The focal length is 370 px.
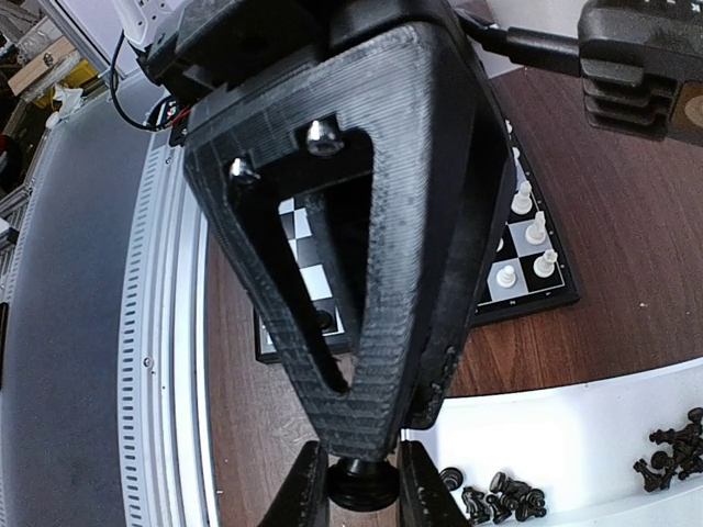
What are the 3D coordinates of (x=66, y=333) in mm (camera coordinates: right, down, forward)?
(-396, 99, 394)

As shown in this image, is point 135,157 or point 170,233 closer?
point 170,233

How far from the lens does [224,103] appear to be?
0.254 feet

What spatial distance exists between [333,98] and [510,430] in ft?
0.913

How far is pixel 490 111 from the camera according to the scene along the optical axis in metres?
0.079

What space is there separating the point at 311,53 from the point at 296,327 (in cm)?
5.5

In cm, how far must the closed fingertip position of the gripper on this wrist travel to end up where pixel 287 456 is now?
23.3

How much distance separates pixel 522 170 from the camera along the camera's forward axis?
319 millimetres

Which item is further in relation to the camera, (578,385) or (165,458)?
(165,458)

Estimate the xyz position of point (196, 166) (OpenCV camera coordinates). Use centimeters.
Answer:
(-3.8, -2.2, 8.1)

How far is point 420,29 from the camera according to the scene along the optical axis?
2.01 inches

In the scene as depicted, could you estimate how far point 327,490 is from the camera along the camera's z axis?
79 mm

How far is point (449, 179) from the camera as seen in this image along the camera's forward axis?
0.061 meters

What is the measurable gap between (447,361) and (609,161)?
357mm

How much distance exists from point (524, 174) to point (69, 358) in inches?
22.66

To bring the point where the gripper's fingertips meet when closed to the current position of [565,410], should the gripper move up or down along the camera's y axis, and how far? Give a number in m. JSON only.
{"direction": "down", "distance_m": 0.063}

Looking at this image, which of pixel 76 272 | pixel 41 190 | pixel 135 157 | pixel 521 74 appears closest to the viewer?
pixel 521 74

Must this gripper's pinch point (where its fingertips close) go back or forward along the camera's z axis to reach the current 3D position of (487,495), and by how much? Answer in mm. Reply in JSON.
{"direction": "forward", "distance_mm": 140}

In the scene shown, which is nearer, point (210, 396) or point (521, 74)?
point (210, 396)

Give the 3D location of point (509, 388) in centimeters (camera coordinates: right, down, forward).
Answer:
(12.1, 10.1, 26.9)

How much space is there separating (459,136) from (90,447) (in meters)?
0.487

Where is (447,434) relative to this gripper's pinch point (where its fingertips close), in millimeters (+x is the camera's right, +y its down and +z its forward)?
(68, 80, 171)

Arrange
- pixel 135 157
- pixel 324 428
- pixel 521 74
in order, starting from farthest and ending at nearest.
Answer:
1. pixel 135 157
2. pixel 521 74
3. pixel 324 428

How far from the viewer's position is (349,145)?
0.214 feet

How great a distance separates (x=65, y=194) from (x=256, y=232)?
673 millimetres

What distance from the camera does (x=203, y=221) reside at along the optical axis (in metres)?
0.405

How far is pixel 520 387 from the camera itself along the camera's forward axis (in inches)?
10.50
